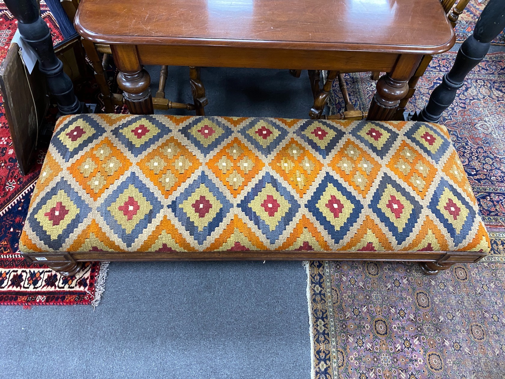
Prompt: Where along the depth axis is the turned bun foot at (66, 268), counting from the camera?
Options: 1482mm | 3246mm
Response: 1482mm

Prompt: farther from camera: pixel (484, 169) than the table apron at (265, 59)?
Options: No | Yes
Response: Yes

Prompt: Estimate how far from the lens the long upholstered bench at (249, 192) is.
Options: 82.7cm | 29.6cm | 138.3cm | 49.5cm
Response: 138.3cm

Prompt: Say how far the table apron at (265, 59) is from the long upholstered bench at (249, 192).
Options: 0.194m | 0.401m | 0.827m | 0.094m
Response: 0.401m

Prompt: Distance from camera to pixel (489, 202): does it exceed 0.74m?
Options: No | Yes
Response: Yes

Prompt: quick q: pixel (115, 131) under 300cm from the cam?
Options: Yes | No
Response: Yes

